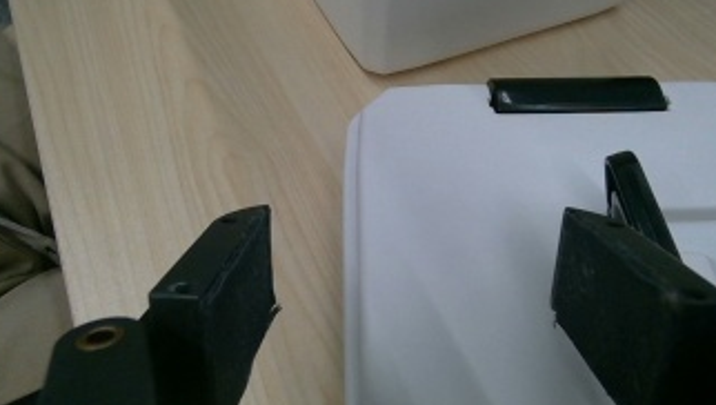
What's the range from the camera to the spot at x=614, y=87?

7.1 inches

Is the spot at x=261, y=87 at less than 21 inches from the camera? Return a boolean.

true

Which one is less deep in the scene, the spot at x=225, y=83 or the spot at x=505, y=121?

the spot at x=505, y=121

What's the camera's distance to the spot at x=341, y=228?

7.3 inches

